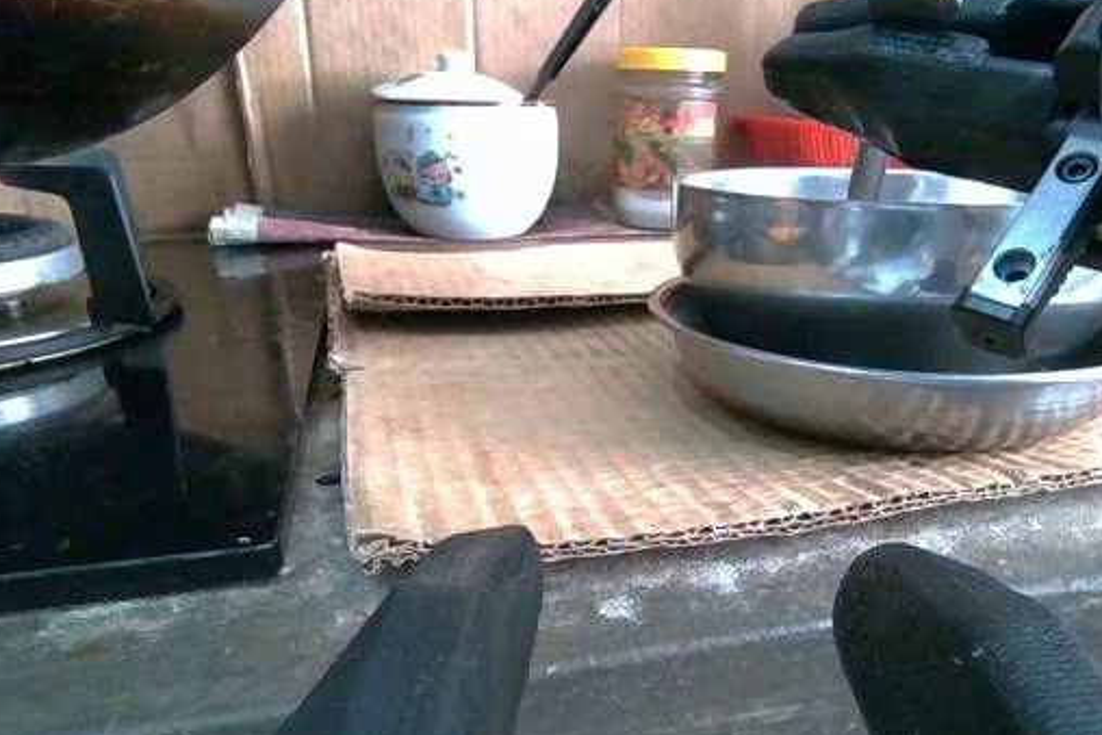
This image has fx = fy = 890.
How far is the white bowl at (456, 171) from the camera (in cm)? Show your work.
Physical span ≈ 11.0 cm
Opposite edges: (379, 170), (555, 173)
Span in the image = sqrt((555 - 379)^2 + (173 - 170)^2) = 176 px
Distance = focal length * physical span / span in the image = 890 * 11.0 / 176 = 55.6 cm
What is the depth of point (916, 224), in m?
0.219
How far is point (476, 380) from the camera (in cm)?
29.7
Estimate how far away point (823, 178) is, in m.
0.326
